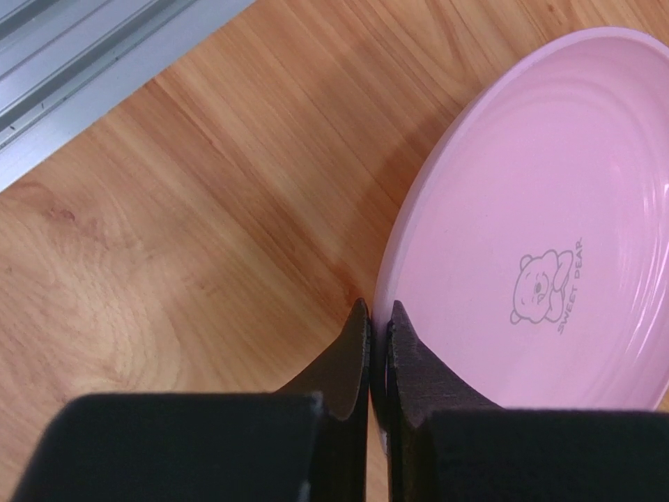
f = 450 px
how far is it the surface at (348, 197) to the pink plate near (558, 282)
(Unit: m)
Roughly 0.098 m in a straight line.
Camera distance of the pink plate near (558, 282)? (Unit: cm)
The pink plate near (558, 282) sits about 18.7 cm away.
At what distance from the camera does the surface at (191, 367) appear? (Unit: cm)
Roughly 17.7 cm.
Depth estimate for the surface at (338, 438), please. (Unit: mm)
The camera is 45 mm from the surface at (338, 438).
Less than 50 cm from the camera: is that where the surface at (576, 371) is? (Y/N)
Y
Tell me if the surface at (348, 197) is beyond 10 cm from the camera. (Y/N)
Y
